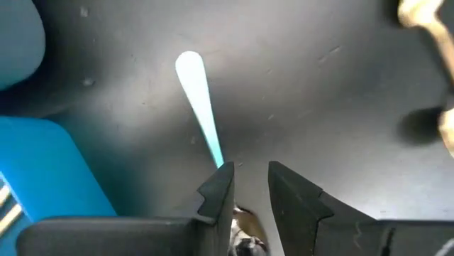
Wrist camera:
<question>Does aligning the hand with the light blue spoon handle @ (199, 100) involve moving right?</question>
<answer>nope</answer>
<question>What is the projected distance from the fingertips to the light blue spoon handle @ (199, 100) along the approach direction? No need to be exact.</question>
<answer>about 6 centimeters</answer>
